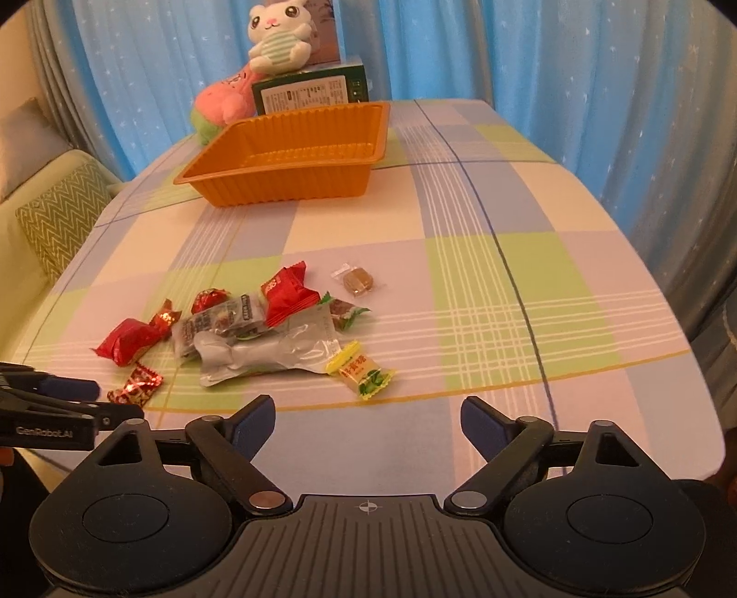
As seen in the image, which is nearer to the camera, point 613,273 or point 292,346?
point 292,346

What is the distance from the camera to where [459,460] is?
194 millimetres

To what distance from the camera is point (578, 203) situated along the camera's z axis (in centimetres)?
35.9

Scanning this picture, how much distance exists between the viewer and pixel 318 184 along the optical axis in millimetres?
378

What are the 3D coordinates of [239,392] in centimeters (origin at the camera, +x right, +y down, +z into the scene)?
(-9.5, 5.6, 24.1)

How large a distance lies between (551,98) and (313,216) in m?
0.75

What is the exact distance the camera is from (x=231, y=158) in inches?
18.75

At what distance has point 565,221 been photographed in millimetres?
336

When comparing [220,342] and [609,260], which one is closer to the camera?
[220,342]

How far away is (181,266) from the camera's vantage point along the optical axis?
1.164 feet

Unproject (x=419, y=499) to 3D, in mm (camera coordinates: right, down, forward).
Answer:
(10, 34, 58)

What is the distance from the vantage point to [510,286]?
282 millimetres

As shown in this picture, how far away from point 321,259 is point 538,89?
798 mm

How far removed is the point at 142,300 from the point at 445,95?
85.3cm

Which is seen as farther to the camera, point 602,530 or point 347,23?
point 347,23

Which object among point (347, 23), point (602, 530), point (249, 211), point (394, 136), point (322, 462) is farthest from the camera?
point (347, 23)

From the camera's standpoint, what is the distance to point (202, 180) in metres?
0.36

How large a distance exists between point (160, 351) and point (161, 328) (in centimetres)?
2.1

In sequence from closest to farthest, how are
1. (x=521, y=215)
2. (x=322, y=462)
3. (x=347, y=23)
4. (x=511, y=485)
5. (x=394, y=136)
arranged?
(x=511, y=485), (x=322, y=462), (x=521, y=215), (x=394, y=136), (x=347, y=23)

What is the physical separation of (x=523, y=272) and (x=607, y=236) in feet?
0.46

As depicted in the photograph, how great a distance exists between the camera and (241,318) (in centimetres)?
26.1

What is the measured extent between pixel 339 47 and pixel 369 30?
143 millimetres

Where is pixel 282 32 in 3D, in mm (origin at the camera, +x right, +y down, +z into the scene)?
(-151, -507, 442)
